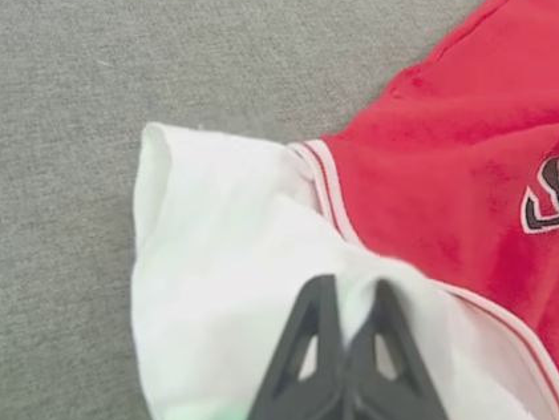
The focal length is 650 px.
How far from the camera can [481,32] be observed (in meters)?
0.279

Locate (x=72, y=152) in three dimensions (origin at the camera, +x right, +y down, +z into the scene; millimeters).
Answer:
(-62, -18, 206)

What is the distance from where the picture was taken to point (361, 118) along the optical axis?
22.6cm

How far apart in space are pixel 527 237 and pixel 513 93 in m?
0.065

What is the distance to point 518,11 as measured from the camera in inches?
11.68

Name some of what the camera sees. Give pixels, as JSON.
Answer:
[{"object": "white sleeve panel", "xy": [211, 258]}]

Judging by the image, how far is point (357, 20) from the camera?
0.272m

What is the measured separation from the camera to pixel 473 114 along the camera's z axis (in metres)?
0.233

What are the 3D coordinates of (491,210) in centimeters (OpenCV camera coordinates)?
(7.1, 0.0, 21.2)

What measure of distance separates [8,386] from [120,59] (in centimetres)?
11.6

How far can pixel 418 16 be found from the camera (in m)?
0.282

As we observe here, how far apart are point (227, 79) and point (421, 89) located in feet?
0.244

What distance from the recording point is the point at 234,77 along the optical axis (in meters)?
0.237

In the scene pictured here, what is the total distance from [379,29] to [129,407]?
180 millimetres

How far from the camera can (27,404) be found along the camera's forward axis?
0.164 metres
